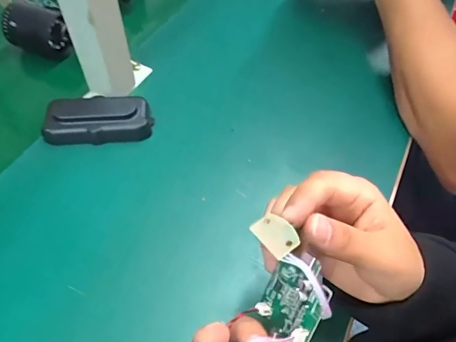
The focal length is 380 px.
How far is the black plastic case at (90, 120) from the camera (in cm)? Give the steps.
Opposite edges: (43, 121), (154, 120)
Real size ≈ 11.6 cm
Size in pixels = √((154 - 43)² + (121 - 120)²) = 111 px
Depth = focal length · real size / size in pixels = 380 · 11.6 / 111 = 39.7 cm
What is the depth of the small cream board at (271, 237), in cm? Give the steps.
Opposite edges: (262, 217), (291, 251)
Real size ≈ 2.1 cm
Size in pixels = √((291 - 262)² + (251 - 217)²) = 45 px
Depth = focal length · real size / size in pixels = 380 · 2.1 / 45 = 17.7 cm
